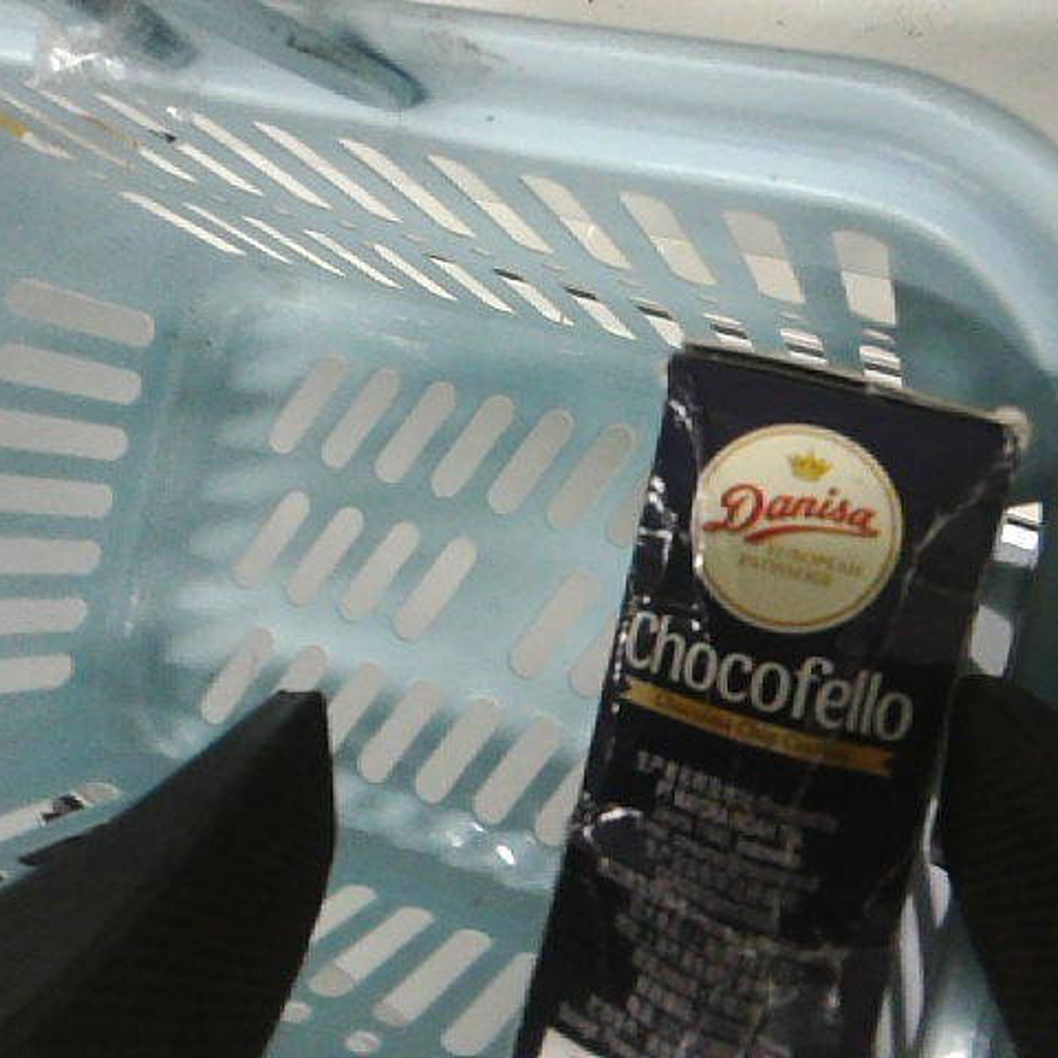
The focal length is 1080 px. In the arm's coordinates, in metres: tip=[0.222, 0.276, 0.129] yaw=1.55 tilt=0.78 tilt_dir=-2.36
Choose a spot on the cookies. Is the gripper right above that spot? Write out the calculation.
Cookies: pixel (776, 728)
Where the gripper would land: (634, 764)
Offset right in the picture ≈ 0.017 m
Offset up in the picture ≈ 0.005 m
Picture right, in the arm's axes = (cos(yaw), sin(yaw)) = (cos(1.55), sin(1.55)) = (0.021, 1.000)
Picture up, in the arm's axes = (-sin(yaw), cos(yaw)) = (-1.000, 0.021)
Move = offset right * picture right + offset up * picture up = 0.017 * (0.021, 1.000) + 0.005 * (-1.000, 0.021) = (-0.005, 0.017) m
New position = tip + move = (0.222, 0.276) + (-0.005, 0.017) = (0.217, 0.293) m
Length of the move = sqrt((-0.005)^2 + 0.017^2) = 0.018 m
Lined up (within 0.02 m)? 0.018 < 0.02, so yes
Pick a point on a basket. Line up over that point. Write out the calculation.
Basket: pixel (258, 441)
Where the gripper would land: (634, 764)
Offset right in the picture ≈ -0.201 m
Offset up in the picture ≈ 0.072 m
Picture right, in the arm's axes = (cos(yaw), sin(yaw)) = (cos(1.55), sin(1.55)) = (0.021, 1.000)
Picture up, in the arm's axes = (-sin(yaw), cos(yaw)) = (-1.000, 0.021)
Move = offset right * picture right + offset up * picture up = -0.201 * (0.021, 1.000) + 0.072 * (-1.000, 0.021) = (-0.076, -0.199) m
New position = tip + move = (0.222, 0.276) + (-0.076, -0.199) = (0.146, 0.077) m
Length of the move = sqrt((-0.076)^2 + (-0.199)^2) = 0.213 m
Lined up before the move (within 0.02 m)? 0.213 >= 0.02, so no
